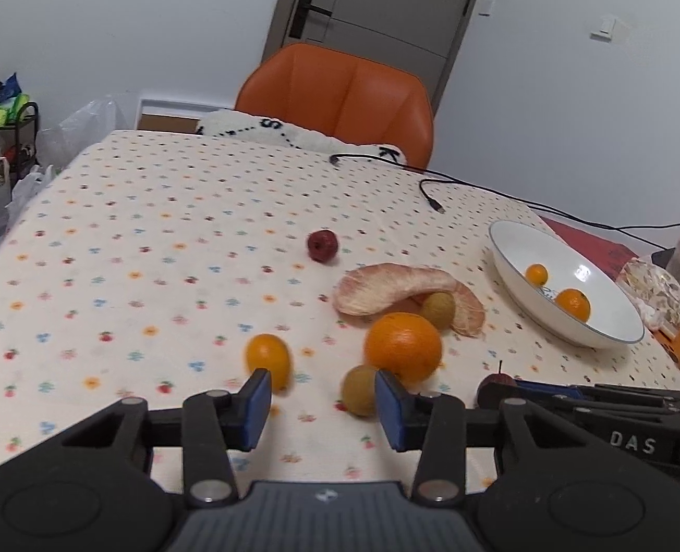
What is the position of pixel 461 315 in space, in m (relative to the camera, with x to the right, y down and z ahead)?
(0.089, 0.028, 0.274)

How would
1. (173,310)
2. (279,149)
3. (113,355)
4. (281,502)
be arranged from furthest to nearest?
(279,149) → (173,310) → (113,355) → (281,502)

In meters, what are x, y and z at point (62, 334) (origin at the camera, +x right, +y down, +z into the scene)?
(-0.145, 0.030, 0.164)

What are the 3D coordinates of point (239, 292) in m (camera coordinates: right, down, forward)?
(-0.063, 0.010, 0.238)

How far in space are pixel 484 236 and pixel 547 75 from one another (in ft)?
3.594

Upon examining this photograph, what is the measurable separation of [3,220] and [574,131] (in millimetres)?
2064

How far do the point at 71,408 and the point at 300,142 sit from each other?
2.461ft

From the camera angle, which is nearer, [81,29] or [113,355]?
[113,355]

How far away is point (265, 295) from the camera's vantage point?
0.245 meters

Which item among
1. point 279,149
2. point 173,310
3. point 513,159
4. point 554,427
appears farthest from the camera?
point 513,159

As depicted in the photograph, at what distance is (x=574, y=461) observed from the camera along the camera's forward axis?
2.35 inches

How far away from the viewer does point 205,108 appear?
4.844 feet

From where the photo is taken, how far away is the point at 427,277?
0.265 meters

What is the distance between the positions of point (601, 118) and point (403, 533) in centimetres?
128.8

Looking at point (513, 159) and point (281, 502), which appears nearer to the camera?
point (281, 502)

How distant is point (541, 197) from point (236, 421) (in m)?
1.317

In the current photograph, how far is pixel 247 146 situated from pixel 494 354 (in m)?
0.393

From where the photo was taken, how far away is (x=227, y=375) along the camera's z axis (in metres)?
0.184

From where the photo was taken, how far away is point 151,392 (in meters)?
0.160

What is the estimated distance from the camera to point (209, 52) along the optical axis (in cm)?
135.5

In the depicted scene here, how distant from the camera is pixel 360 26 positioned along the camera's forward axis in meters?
1.436

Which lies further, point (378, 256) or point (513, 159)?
point (513, 159)

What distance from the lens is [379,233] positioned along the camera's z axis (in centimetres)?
37.1
